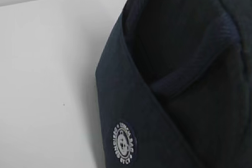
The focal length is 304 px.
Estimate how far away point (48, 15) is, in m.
0.414
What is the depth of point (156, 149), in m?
0.224
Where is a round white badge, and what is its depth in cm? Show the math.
Position in the image: (122, 142)
Opposite edges: (123, 122), (123, 163)
Apparent span = 163 - 122 = 41 px
Physical span ≈ 3.6 cm
Distance from the camera = focal length × physical span / apparent span = 304 × 3.6 / 41 = 26.7 cm
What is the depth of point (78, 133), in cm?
34.1
